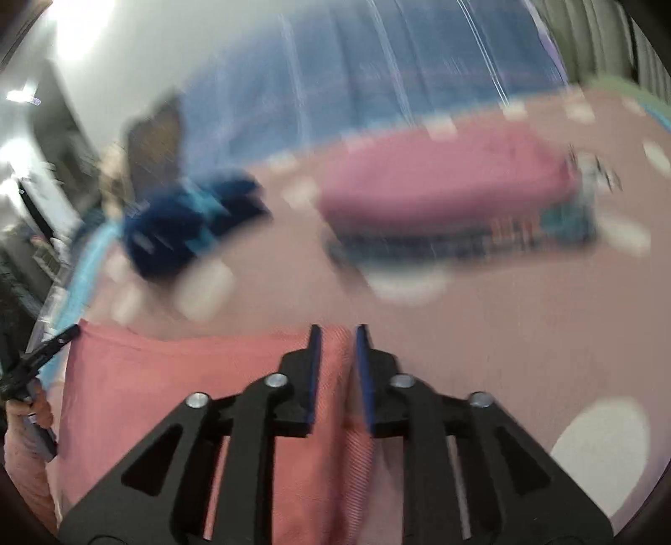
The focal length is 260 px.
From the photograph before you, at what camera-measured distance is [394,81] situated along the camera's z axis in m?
0.584

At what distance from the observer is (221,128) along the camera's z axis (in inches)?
30.36

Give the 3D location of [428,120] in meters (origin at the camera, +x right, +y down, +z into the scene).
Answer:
(0.233, -0.367, 0.547)

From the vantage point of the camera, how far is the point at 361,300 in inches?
6.52

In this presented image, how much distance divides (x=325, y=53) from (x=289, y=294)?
79.8 cm

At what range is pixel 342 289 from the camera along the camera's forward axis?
177 millimetres

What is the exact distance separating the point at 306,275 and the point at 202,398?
0.450 feet

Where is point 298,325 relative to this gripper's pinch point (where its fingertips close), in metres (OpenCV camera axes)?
(-0.026, 0.003, 0.038)

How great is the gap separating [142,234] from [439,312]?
0.289 m

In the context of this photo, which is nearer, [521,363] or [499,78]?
[521,363]

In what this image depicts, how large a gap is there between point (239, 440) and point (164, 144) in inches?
48.25

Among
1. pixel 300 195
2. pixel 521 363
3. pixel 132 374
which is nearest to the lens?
pixel 521 363

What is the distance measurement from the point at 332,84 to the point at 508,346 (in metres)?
0.783

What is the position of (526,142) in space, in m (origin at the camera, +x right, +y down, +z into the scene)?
(0.162, -0.105, 0.156)

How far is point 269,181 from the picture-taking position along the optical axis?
549 mm

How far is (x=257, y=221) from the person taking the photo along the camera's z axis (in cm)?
32.6

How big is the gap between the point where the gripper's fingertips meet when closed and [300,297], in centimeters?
6.2

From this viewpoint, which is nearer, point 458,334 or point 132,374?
point 458,334

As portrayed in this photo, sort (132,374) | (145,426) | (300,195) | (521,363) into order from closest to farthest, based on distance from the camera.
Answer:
(521,363)
(145,426)
(132,374)
(300,195)

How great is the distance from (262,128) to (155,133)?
0.615m

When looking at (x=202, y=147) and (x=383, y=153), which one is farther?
(x=202, y=147)

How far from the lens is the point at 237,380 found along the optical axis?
15.5 cm

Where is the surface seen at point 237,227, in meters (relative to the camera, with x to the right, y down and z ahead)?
(-0.127, -0.049, 0.313)

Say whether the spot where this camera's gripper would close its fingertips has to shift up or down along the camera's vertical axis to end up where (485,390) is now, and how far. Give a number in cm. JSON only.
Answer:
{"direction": "down", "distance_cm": 2.5}

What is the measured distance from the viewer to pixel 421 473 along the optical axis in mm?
43

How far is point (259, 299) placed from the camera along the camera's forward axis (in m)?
0.199

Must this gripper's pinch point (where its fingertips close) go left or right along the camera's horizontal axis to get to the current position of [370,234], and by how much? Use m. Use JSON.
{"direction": "right", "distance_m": 0.021}
